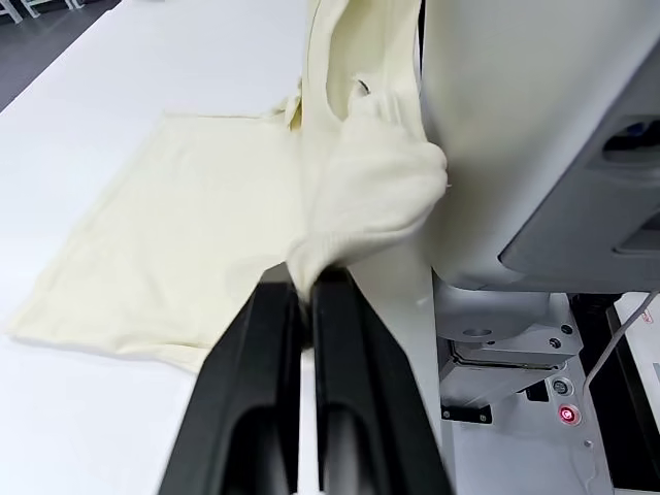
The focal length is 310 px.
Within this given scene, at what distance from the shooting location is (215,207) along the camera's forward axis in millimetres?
331

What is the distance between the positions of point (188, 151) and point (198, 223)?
0.437 feet

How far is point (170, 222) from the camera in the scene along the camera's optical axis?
330 mm

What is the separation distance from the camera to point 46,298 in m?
0.298

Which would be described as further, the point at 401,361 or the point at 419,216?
the point at 419,216

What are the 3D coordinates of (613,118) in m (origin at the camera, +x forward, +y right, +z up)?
(0.100, 0.092, 0.046)

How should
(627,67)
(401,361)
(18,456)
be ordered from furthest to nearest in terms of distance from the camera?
(18,456), (627,67), (401,361)

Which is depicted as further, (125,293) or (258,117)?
(258,117)

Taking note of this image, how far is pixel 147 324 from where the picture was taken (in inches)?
10.39

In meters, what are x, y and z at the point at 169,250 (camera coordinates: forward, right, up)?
(0.308, -0.156, 0.011)

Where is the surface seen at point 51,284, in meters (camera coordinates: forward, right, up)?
(0.308, -0.274, -0.023)

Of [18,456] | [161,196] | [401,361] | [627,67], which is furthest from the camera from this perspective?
[161,196]

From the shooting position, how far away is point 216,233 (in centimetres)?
31.1

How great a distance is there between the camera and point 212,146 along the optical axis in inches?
15.49

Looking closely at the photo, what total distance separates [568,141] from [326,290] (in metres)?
0.106

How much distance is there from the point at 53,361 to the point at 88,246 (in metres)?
0.121

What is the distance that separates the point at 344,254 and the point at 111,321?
0.900 ft

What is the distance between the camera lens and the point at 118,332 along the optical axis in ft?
0.864

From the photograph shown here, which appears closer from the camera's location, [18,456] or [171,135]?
[18,456]

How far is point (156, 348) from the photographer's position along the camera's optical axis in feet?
0.823

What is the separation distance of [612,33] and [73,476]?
35.7cm

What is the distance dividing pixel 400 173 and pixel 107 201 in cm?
38.6

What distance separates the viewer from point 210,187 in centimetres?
35.1
